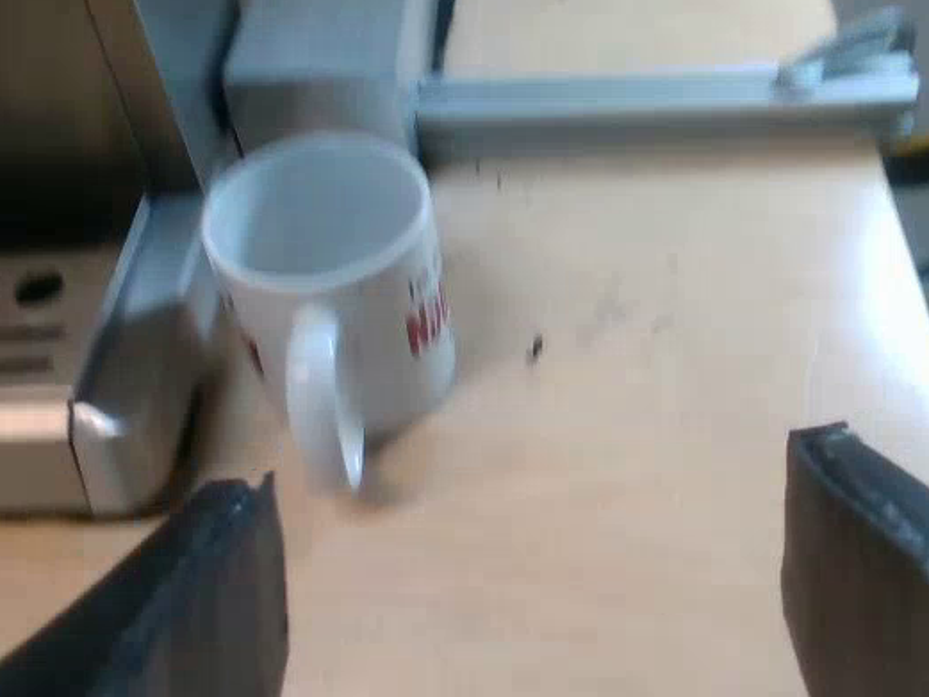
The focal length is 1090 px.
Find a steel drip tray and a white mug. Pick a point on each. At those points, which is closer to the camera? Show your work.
Steel drip tray: pixel (61, 360), depth ≈ 39.2 cm
White mug: pixel (318, 227), depth ≈ 43.5 cm
Compare the depths: 39.2 < 43.5
Closer to the camera: steel drip tray
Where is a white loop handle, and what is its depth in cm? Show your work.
Position in the image: (330, 435)
Edges: (300, 313), (340, 487)
Size in the image = √((340 - 300)² + (487 - 313)²) = 179 px
Actual size ≈ 6.1 cm
Distance = focal length · actual size / size in the image = 1090 · 6.1 / 179 = 37.1 cm
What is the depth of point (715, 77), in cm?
53.9
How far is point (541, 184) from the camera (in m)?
0.534
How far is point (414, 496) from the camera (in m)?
0.408
